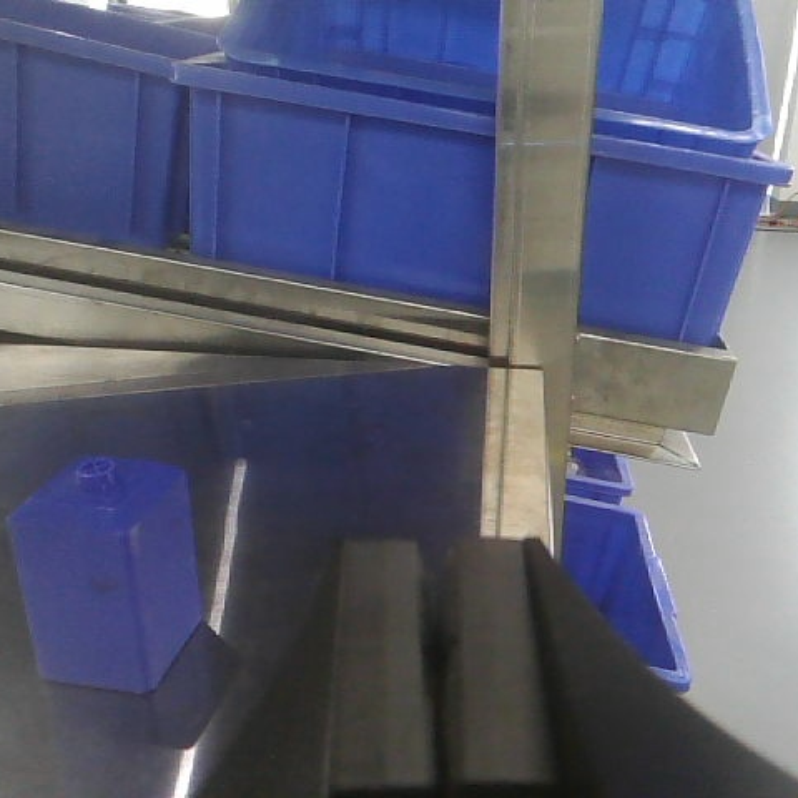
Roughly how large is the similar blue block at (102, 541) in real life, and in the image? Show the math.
True span ≈ 8.4 cm
Edges: (93, 457), (118, 688)
Span in the image = √((118 - 93)² + (688 - 457)²) = 232 px
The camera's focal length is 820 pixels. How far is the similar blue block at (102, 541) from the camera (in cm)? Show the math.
Depth = focal length × true span / span in the image = 820 × 8.4 / 232 = 29.7 cm
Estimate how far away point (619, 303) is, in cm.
66.0
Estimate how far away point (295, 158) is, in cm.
64.6
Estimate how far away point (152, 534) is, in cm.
28.9
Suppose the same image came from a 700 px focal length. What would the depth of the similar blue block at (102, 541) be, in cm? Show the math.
Depth = focal length × true span / span in the image = 700 × 8.4 / 232 = 25.3 cm
